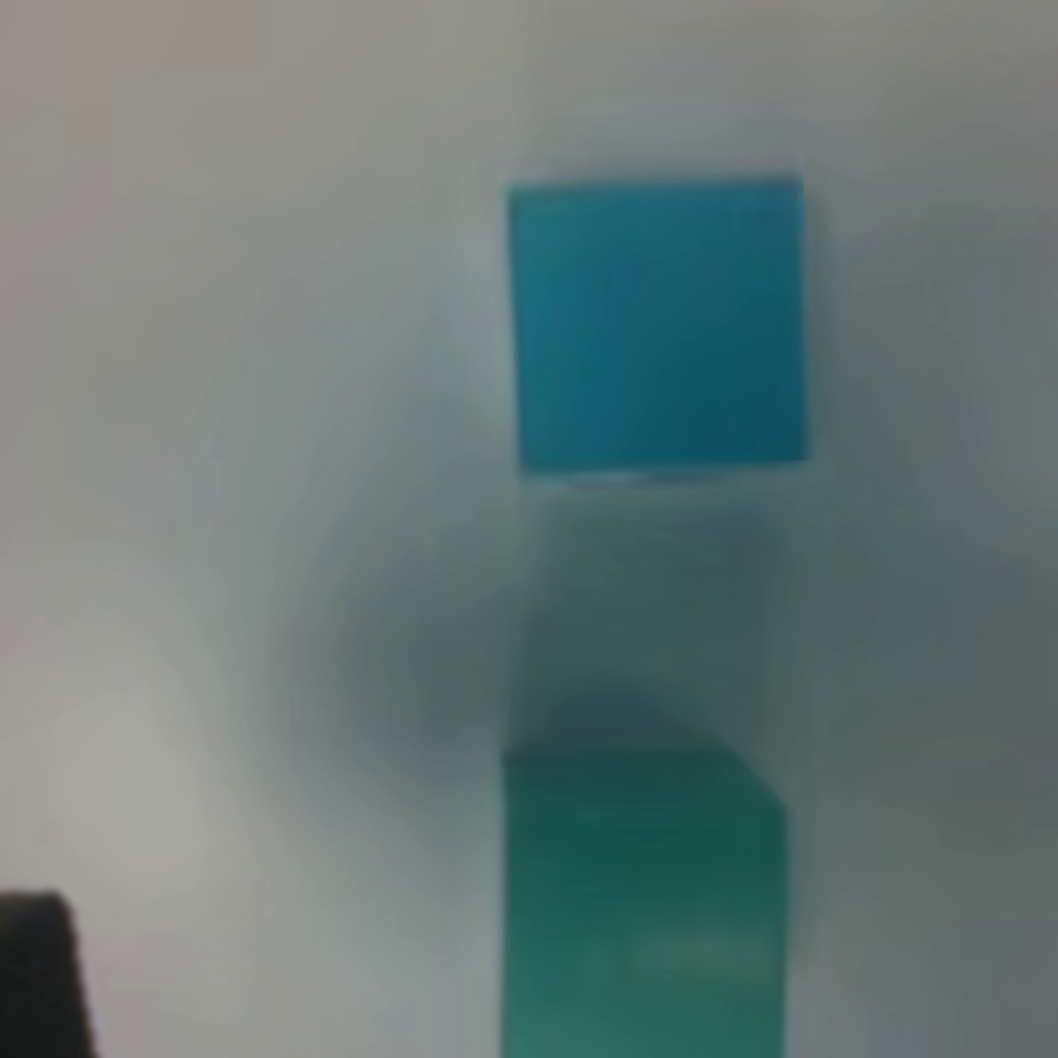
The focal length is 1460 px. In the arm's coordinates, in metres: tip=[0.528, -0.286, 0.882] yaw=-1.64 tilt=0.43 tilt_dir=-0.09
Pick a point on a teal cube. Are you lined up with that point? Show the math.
Teal cube: pixel (641, 910)
Going straight down, the gripper lands at: (573, 820)
Error right in the picture ~ 0.009 m
Error up in the picture ~ -0.011 m
Picture right, in the arm's axes = (cos(yaw), sin(yaw)) = (cos(-1.64), sin(-1.64)) = (-0.069, -0.998)
Picture up, in the arm's axes = (-sin(yaw), cos(yaw)) = (0.998, -0.069)
Move = error right * picture right + error up * picture up = 0.009 * (-0.069, -0.998) + (-0.011) * (0.998, -0.069) = (-0.012, -0.008) m
New position = tip + move = (0.528, -0.286) + (-0.012, -0.008) = (0.516, -0.294) m
Length of the move = sqrt((-0.012)**2 + (-0.008)**2) = 0.014 m
Lined up (within 0.02 m)? 0.014 < 0.02, so yes
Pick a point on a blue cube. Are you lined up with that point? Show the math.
Blue cube: pixel (658, 325)
Going straight down, the gripper lands at: (573, 820)
Error right in the picture ~ 0.011 m
Error up in the picture ~ 0.064 m
Picture right, in the arm's axes = (cos(yaw), sin(yaw)) = (cos(-1.64), sin(-1.64)) = (-0.069, -0.998)
Picture up, in the arm's axes = (-sin(yaw), cos(yaw)) = (0.998, -0.069)
Move = error right * picture right + error up * picture up = 0.011 * (-0.069, -0.998) + 0.064 * (0.998, -0.069) = (0.063, -0.015) m
New position = tip + move = (0.528, -0.286) + (0.063, -0.015) = (0.591, -0.301) m
Length of the move = sqrt(0.063**2 + (-0.015)**2) = 0.065 m
Lined up (within 0.02 m)? 0.065 >= 0.02, so no
